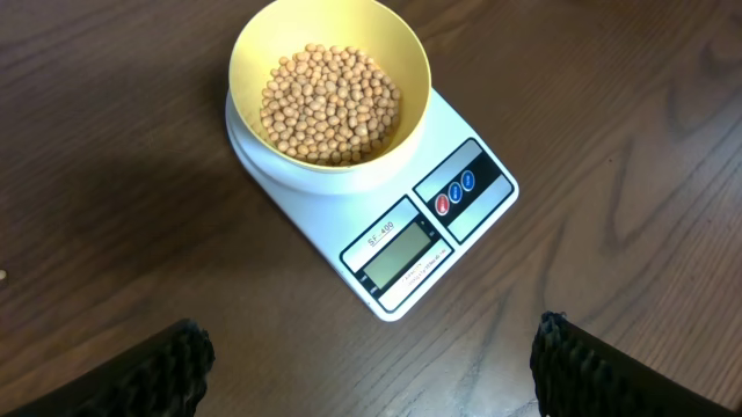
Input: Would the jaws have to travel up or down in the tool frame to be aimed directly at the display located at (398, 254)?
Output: Down.
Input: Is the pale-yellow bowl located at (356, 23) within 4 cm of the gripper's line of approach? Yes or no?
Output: No.
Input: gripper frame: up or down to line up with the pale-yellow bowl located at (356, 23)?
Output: Up.
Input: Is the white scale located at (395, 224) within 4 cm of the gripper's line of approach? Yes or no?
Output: No.
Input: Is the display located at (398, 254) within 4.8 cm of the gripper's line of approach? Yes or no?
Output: No.
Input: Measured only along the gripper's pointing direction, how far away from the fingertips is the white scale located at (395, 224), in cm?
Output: 16.8 cm.
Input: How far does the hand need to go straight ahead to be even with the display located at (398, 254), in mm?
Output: 156 mm.
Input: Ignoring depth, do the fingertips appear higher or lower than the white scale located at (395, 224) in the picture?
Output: Lower.
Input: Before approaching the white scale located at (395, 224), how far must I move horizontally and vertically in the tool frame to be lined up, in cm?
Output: 1.6 cm right; 5.7 cm down.
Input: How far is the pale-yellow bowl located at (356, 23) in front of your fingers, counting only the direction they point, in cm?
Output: 21.2 cm.
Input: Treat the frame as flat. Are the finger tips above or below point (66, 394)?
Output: Above.
